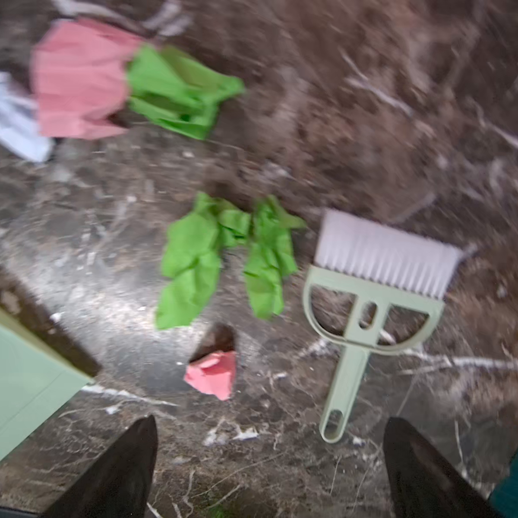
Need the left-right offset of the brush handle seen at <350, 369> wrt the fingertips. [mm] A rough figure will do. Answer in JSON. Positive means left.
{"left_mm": -67}
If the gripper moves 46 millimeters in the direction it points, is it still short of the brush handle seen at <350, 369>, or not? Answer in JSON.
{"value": true}
